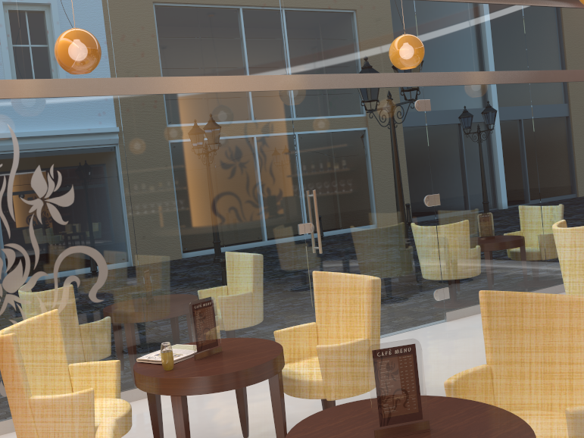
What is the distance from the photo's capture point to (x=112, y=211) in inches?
212

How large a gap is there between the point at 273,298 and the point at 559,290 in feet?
12.8

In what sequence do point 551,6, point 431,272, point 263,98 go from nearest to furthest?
point 263,98
point 431,272
point 551,6

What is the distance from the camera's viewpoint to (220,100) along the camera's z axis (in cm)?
590

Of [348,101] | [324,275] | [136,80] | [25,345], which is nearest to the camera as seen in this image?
[25,345]

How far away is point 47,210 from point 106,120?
0.86m

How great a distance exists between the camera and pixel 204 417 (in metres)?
4.87

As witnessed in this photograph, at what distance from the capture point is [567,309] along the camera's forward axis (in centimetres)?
307

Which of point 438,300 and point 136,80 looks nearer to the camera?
point 136,80

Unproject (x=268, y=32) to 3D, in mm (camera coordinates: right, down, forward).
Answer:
(-217, -1714, 6160)

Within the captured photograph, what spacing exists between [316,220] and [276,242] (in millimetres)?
457

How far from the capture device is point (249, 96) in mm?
6048

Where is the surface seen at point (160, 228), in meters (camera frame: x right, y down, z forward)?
(-1.11, 0.08, 5.59)

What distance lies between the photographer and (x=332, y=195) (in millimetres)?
6497

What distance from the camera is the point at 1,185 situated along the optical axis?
494 cm

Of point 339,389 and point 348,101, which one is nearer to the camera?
point 339,389

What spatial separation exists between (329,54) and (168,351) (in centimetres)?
383

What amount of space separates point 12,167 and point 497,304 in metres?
3.64

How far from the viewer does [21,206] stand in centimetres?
502

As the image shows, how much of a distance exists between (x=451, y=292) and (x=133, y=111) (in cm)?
388

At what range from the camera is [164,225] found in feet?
18.4

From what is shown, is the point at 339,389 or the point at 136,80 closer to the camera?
the point at 339,389

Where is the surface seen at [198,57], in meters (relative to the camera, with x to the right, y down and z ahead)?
(-0.82, -1.40, 5.79)
